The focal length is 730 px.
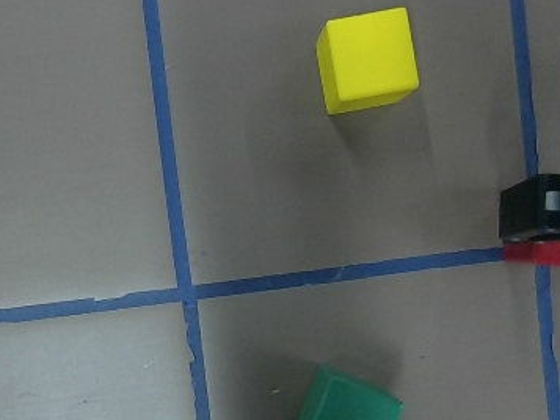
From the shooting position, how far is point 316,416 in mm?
441

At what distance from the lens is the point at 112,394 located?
18.75 inches

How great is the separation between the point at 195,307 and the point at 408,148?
17.9 cm

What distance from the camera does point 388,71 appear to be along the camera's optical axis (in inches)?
17.84

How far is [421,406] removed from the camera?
49.8 centimetres

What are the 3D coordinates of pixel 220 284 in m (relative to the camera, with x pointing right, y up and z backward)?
(-0.040, -0.050, -0.487)

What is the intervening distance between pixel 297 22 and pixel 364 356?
0.751ft

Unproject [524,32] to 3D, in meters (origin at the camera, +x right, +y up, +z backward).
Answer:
(0.162, 0.118, -0.517)

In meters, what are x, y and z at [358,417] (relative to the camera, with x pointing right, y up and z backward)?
(0.048, -0.127, -0.442)

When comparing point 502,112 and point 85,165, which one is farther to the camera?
point 502,112

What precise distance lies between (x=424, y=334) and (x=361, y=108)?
158mm

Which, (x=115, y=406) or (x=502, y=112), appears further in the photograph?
(x=502, y=112)

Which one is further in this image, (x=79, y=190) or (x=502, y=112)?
(x=502, y=112)

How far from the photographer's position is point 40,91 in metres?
0.481

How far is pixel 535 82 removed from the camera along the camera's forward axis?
0.516 metres

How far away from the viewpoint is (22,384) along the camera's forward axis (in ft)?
1.543

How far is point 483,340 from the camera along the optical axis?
50.4 cm

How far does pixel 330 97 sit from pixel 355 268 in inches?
4.50

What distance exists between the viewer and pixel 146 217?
0.484 m

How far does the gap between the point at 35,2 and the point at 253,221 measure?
0.206 metres
